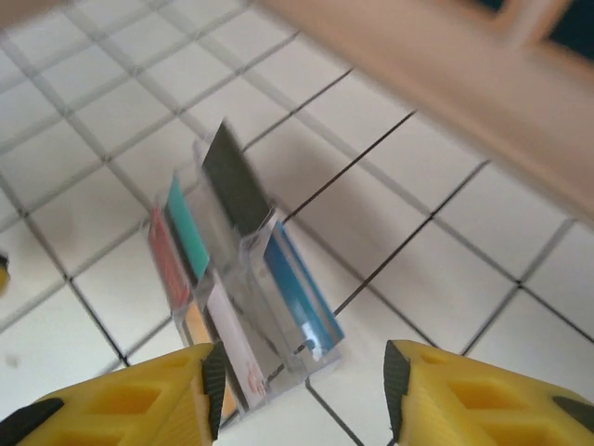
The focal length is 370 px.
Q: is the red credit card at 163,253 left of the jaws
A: Yes
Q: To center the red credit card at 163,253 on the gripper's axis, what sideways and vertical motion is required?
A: 11.9 centimeters left, 9.1 centimeters down
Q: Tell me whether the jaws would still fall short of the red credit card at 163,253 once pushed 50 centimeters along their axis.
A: No
